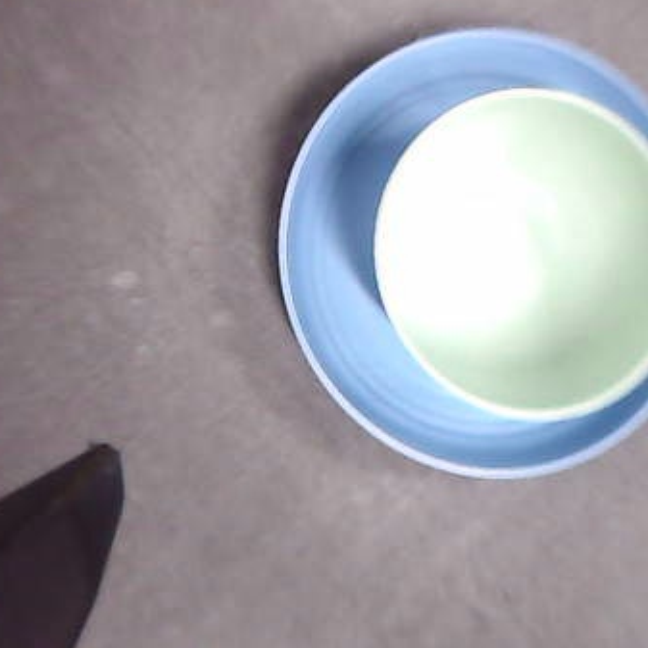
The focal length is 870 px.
Measured only along the gripper's pointing direction, how far away from the fingertips is the bowl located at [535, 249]? (Unit: inches)
11.1

Are you pointing at the bowl closely enough that the miss is under 1 in? Return a boolean.
false

how far in front of the tool tip is the plate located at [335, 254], along the approach
(Unit: inches)
10.2

How far do I shift left or right to line up with the plate? (Unit: inches) Positive means left.
+2.0

